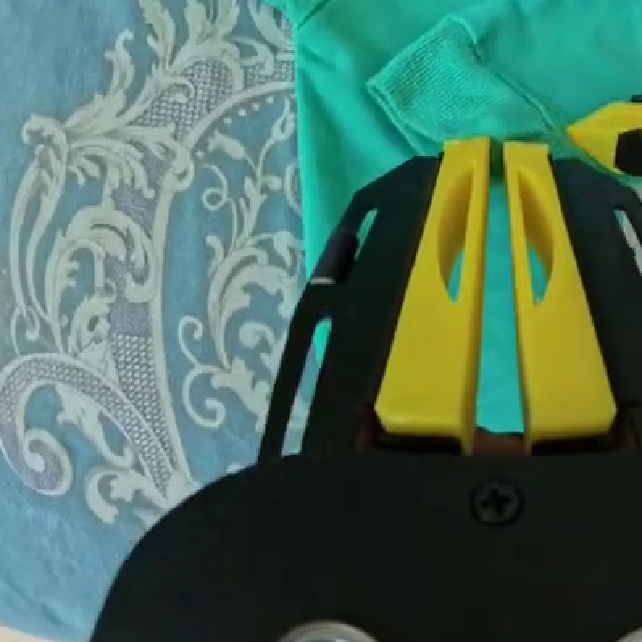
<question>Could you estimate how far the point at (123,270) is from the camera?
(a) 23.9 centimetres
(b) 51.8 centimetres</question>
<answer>a</answer>
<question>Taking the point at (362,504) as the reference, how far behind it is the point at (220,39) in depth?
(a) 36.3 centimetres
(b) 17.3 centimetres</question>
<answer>b</answer>
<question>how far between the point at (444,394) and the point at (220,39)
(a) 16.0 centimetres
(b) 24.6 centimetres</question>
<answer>b</answer>
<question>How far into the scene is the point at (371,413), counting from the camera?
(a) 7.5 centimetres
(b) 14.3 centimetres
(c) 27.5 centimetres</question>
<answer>a</answer>
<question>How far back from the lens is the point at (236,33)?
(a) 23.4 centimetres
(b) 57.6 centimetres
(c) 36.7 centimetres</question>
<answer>a</answer>
